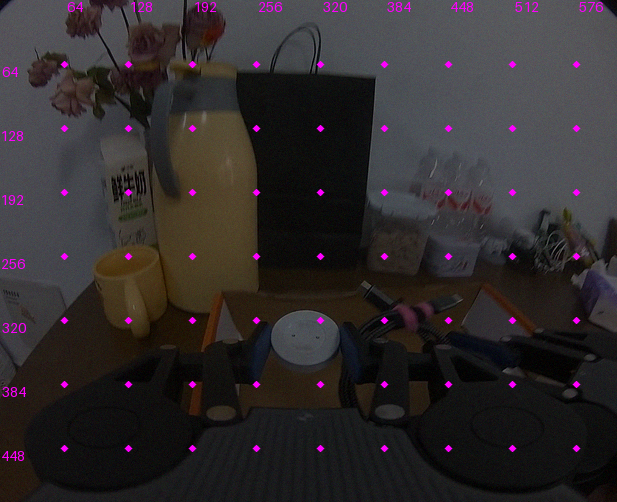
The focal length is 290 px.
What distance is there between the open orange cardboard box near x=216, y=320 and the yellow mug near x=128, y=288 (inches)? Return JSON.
{"estimate_in": 4.8}
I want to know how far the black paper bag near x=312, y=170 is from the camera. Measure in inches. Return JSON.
{"estimate_in": 17.3}
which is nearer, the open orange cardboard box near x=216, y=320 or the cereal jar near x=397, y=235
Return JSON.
{"estimate": "open orange cardboard box"}
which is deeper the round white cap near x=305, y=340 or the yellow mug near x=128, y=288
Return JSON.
{"estimate": "yellow mug"}
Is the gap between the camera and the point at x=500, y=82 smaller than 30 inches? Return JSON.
{"estimate": true}
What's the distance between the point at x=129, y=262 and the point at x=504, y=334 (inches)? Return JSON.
{"estimate_in": 19.5}
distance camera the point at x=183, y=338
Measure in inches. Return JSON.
{"estimate_in": 12.4}
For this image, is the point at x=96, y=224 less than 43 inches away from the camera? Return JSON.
{"estimate": true}
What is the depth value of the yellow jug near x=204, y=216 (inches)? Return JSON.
{"estimate_in": 12.3}
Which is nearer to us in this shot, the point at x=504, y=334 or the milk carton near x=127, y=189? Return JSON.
{"estimate": "point at x=504, y=334"}
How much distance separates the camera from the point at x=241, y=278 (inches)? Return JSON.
{"estimate_in": 14.8}
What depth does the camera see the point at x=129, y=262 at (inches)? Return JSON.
{"estimate_in": 13.7}
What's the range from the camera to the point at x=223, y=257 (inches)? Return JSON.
{"estimate_in": 13.5}
